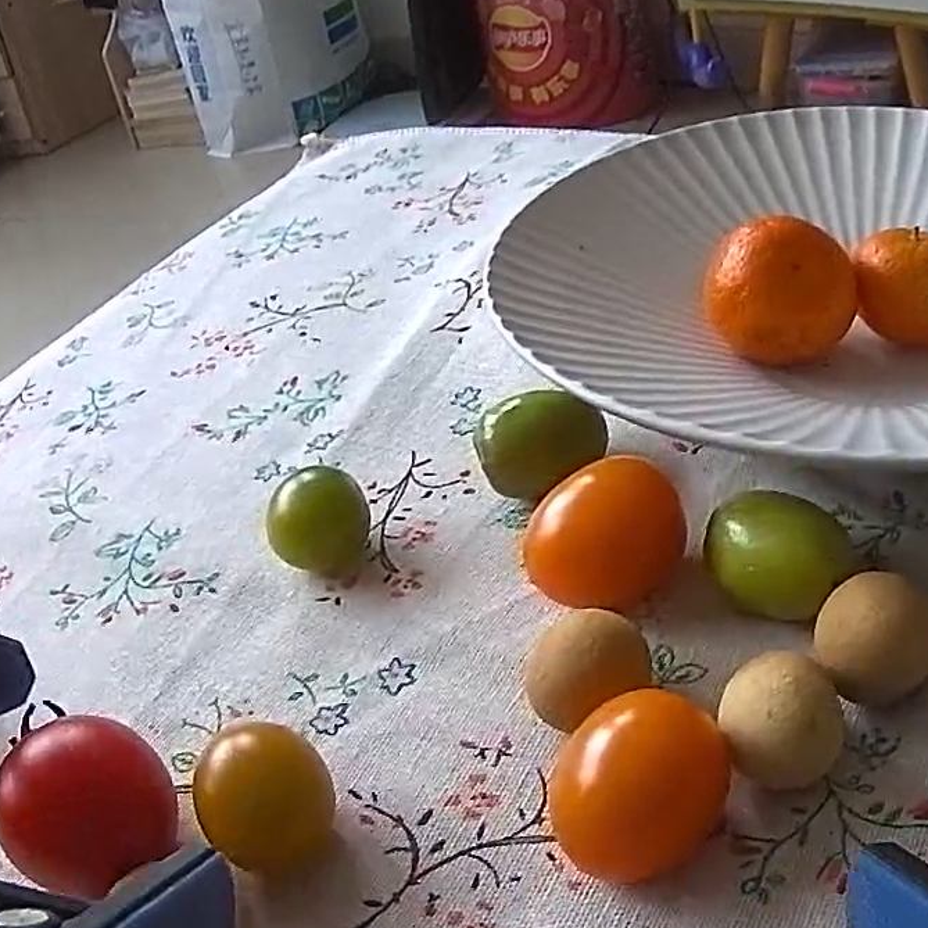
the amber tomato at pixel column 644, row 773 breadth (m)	0.035
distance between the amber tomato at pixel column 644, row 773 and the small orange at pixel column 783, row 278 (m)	0.146
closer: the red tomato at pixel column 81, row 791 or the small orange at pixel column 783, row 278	red tomato
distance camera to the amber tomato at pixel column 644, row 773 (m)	0.173
